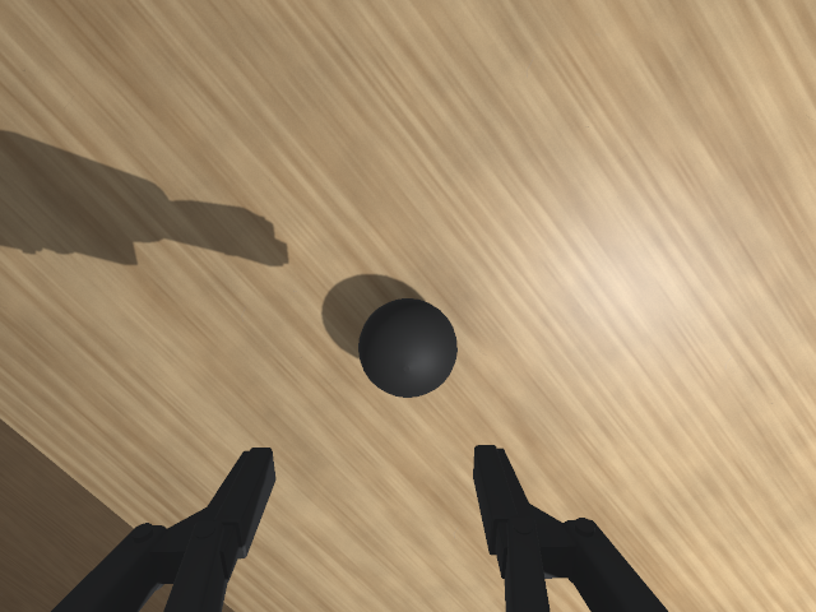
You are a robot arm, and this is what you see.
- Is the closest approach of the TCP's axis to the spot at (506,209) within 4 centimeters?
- No.
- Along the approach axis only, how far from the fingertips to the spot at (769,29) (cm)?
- 14.4 centimeters.
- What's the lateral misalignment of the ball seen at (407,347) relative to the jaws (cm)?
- Roughly 1.1 centimeters right for the ball seen at (407,347).
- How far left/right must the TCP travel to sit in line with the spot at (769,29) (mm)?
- 198 millimeters right to line up with the spot at (769,29).
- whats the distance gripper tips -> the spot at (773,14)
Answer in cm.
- I'd put it at 29.2 centimeters.
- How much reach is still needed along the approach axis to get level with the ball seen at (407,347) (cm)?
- About 9.1 centimeters along the axis.
